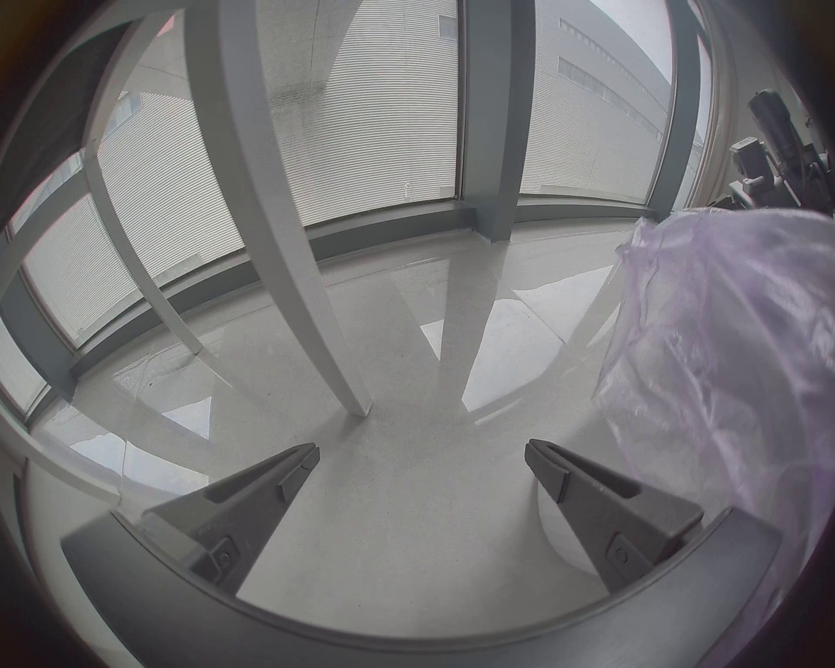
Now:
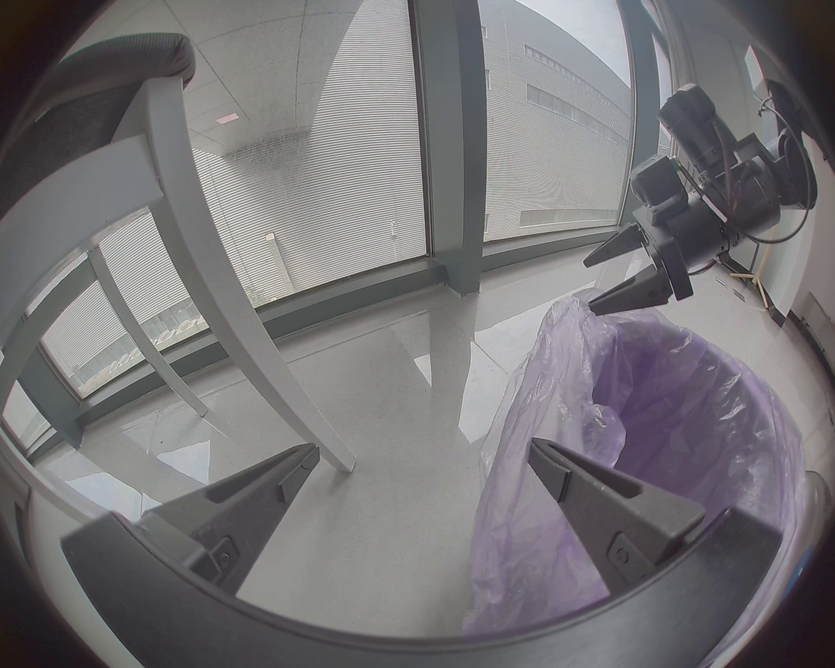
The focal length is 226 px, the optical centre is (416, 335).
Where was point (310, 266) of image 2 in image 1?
[327, 196]
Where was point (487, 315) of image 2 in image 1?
[519, 265]
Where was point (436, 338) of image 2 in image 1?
[464, 280]
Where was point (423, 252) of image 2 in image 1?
[451, 194]
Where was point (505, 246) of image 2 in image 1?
[539, 200]
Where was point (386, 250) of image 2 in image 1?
[412, 187]
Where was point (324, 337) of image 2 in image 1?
[338, 271]
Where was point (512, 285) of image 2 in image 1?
[543, 240]
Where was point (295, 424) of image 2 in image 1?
[307, 336]
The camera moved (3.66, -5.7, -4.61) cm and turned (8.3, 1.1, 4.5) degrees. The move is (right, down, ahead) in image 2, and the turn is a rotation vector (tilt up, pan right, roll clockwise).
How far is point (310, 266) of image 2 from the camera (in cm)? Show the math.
In image 1: (327, 196)
Lens distortion: too large to triangulate
Depth ~ 52.9 cm
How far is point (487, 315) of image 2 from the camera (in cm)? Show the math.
In image 1: (519, 265)
Lens distortion: too large to triangulate
Depth ~ 52.7 cm
